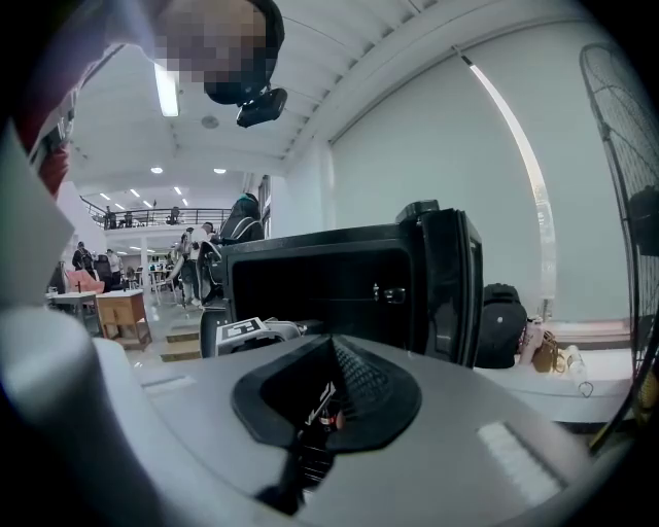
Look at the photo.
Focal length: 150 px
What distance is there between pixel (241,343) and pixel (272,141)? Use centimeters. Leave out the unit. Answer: 279.3
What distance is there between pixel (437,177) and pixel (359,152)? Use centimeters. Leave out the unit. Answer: 87.9
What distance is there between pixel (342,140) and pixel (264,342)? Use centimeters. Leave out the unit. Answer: 210.8
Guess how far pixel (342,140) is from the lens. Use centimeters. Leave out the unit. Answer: 160.0
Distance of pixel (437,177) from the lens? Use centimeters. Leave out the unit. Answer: 87.4
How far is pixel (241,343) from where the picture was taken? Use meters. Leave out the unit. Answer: 0.158
